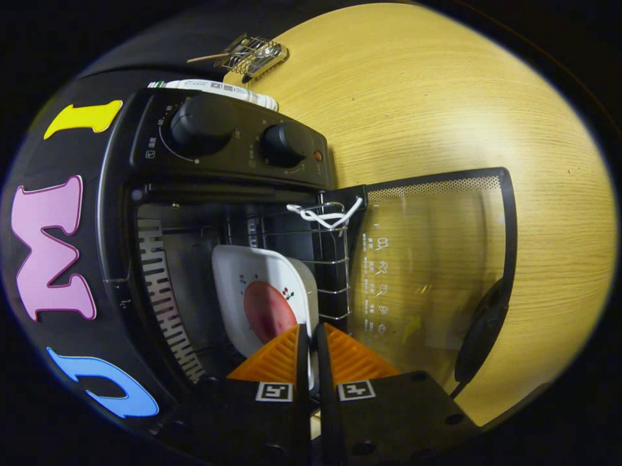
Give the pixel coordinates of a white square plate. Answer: (242,278)
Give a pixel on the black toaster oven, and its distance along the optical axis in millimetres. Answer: (216,148), 100 millimeters
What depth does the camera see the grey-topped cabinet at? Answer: Not in view.
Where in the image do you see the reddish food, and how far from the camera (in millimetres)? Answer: (268,311), 178 millimeters
